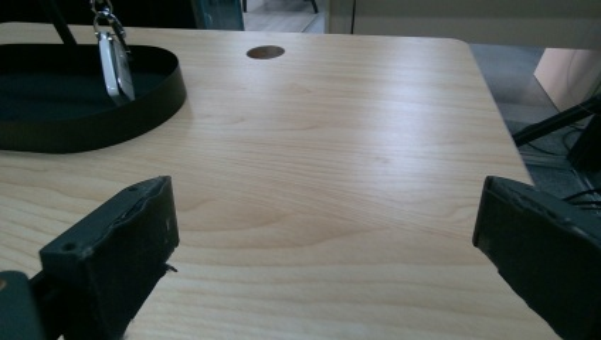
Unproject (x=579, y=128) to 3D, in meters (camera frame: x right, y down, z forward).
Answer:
(1.193, -0.177, 1.308)

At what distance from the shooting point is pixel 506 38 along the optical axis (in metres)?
1.26

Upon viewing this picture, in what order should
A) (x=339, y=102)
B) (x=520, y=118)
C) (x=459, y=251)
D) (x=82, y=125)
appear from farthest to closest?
(x=520, y=118)
(x=339, y=102)
(x=82, y=125)
(x=459, y=251)

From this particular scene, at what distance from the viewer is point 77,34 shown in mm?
494

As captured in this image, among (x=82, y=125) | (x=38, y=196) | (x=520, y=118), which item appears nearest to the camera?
(x=38, y=196)

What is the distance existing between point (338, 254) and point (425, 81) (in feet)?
0.75

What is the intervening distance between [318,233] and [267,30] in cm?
270.2

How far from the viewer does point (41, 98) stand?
0.32 meters

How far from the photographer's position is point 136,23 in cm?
131.7

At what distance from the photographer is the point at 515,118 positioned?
1.44m

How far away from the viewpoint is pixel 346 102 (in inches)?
11.22

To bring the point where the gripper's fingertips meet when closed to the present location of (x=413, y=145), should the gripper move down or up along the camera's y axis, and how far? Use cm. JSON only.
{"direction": "up", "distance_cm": 2.5}

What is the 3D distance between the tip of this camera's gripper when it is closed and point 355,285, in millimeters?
63

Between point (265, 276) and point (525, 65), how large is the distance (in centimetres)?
233.7

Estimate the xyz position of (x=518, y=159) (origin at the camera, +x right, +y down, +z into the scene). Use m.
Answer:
(0.152, -0.007, 0.213)

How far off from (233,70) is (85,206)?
8.58 inches

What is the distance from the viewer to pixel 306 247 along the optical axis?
165 millimetres

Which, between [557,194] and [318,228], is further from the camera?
[557,194]

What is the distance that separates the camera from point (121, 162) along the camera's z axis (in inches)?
8.95

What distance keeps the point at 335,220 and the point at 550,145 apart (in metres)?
1.47

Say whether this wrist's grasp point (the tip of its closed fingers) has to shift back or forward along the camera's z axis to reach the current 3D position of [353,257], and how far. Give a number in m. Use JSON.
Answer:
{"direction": "forward", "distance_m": 0.047}

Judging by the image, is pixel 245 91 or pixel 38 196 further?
pixel 245 91

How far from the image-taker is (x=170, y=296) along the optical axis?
0.15 m

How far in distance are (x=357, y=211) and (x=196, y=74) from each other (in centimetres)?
26.0

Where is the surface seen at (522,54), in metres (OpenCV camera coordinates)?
(1.467, -0.760, 2.016)

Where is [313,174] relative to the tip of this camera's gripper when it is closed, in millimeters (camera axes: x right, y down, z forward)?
(1, -3, 97)

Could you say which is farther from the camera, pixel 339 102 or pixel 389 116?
pixel 339 102
